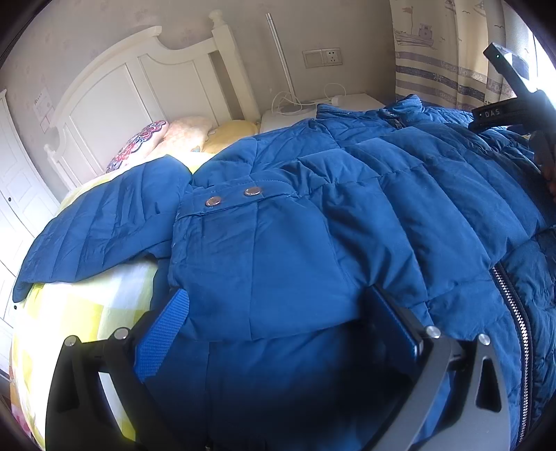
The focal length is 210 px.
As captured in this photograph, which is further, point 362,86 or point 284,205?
point 362,86

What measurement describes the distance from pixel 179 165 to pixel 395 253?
23.5 centimetres

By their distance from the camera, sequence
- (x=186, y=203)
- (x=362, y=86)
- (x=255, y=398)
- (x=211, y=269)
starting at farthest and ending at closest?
(x=362, y=86) → (x=186, y=203) → (x=211, y=269) → (x=255, y=398)

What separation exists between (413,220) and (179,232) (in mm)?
149

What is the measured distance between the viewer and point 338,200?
13.2cm

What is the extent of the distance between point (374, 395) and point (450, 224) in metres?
0.104

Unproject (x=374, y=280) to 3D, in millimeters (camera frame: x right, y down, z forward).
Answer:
(49, 26, 99)

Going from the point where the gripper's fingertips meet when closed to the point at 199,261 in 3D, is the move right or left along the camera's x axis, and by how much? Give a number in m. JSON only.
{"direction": "left", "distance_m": 0.044}

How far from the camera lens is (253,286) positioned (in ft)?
0.343

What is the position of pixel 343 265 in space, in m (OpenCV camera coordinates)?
(0.034, 0.019, 0.106)

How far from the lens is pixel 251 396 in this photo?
8.1 cm

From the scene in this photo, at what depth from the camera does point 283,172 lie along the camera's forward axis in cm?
16.3

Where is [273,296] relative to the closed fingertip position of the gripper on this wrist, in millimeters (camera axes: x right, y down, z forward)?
(-1, -2, -30)

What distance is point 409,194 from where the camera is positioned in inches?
4.86

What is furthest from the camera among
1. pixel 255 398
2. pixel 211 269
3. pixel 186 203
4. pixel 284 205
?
pixel 186 203

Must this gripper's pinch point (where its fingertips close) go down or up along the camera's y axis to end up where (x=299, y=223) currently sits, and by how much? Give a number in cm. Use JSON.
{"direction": "up", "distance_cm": 3.8}

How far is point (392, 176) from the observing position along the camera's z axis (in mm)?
140

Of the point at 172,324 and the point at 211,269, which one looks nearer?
the point at 172,324

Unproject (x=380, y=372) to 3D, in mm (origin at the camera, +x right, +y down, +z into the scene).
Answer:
(48, 66, 74)

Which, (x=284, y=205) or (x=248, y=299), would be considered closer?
(x=248, y=299)

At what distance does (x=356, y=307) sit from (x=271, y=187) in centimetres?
9.7

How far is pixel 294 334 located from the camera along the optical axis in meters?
0.096

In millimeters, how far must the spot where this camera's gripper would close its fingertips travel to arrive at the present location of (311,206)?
53

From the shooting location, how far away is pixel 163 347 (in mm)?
75

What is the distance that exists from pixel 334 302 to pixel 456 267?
0.072 metres

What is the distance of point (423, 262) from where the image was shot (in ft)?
0.308

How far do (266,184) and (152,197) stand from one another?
0.396ft
